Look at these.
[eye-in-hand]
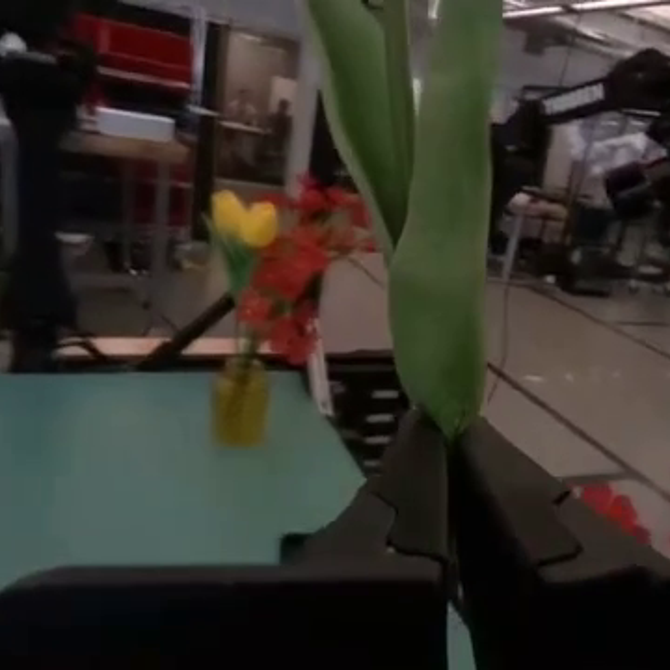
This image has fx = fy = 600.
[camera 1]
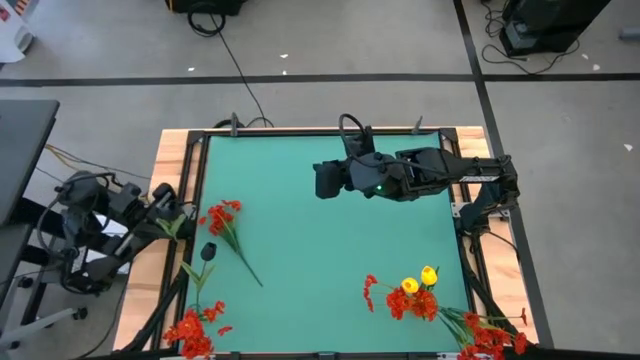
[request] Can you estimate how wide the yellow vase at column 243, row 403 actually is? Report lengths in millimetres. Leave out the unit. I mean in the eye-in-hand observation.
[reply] 69
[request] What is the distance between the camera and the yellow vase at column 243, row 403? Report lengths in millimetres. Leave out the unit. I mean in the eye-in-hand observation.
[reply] 757
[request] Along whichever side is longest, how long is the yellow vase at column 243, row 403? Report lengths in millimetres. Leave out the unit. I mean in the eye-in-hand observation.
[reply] 116
